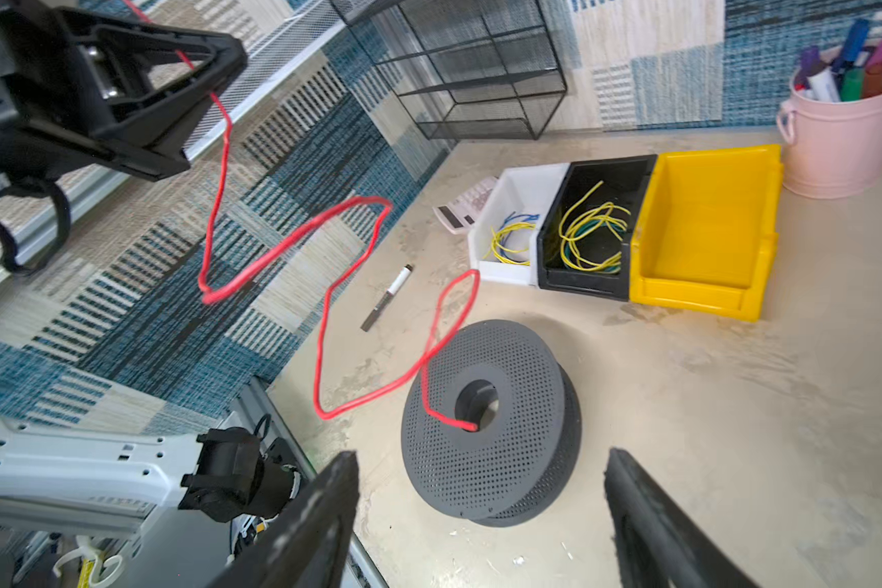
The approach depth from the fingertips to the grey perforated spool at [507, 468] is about 15 cm.
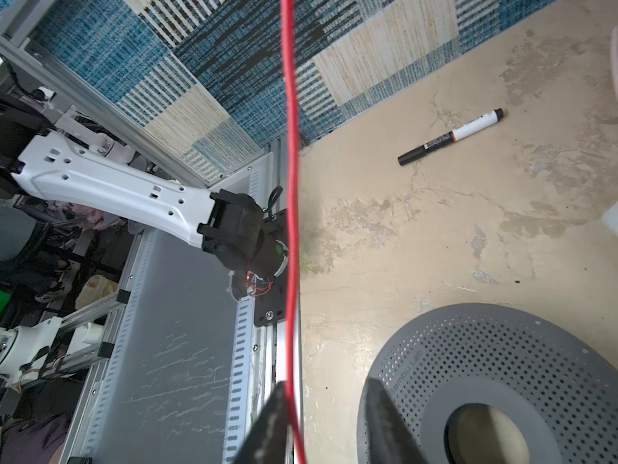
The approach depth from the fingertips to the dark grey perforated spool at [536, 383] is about 7 cm.
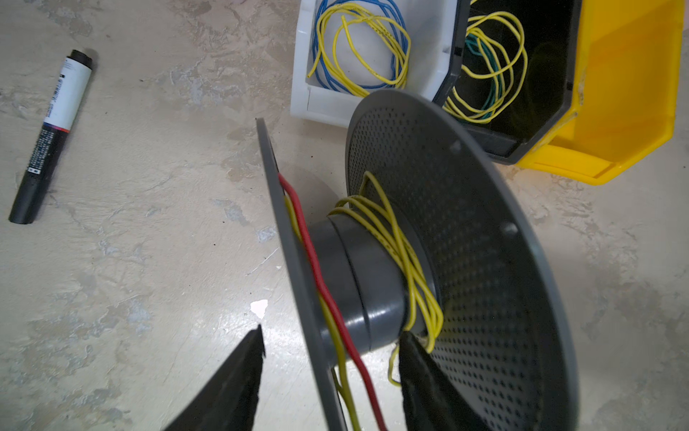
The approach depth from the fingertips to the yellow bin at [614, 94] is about 23 cm.
